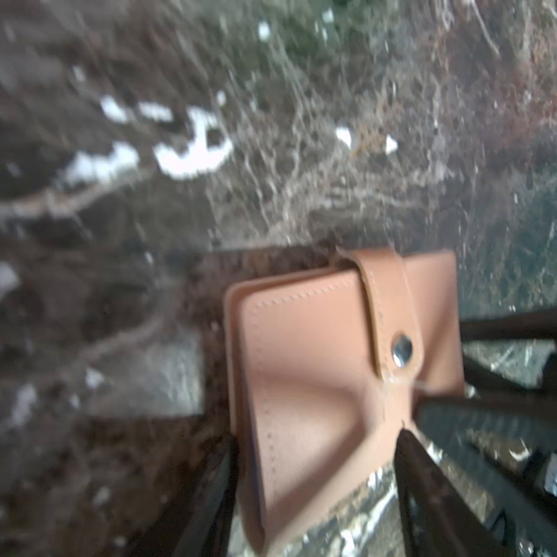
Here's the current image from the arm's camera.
Question: The gripper tips — how far from the tan card holder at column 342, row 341 in centimetres? Just the number.
Answer: 3.3

